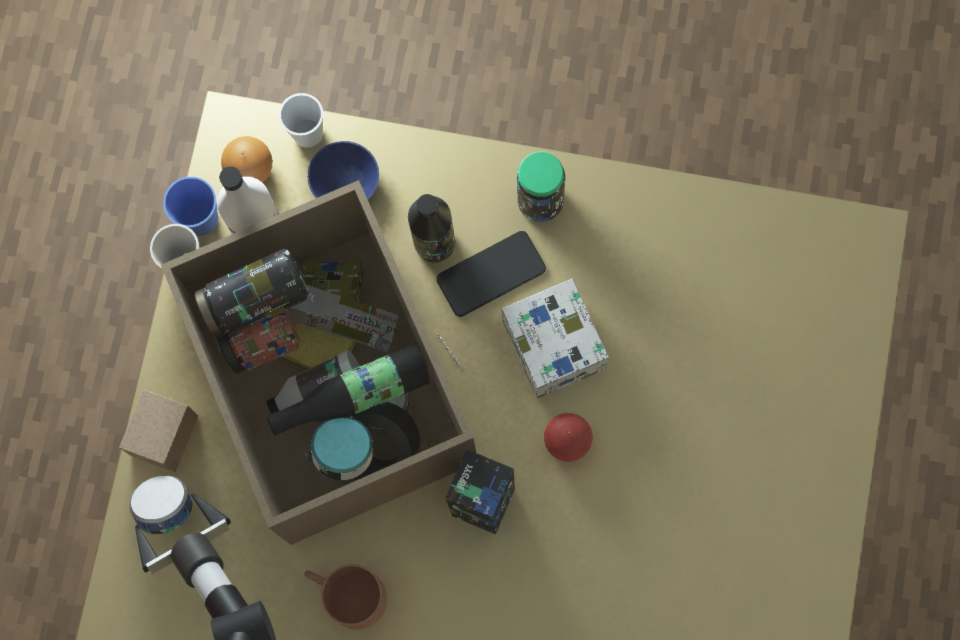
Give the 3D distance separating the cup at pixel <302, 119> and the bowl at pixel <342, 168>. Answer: 0.10 meters
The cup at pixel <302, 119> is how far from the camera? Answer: 2.65 meters
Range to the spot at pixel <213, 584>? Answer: 2.31 meters
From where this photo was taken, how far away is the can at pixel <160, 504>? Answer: 2.43 meters
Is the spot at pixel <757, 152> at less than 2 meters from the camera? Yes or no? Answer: no
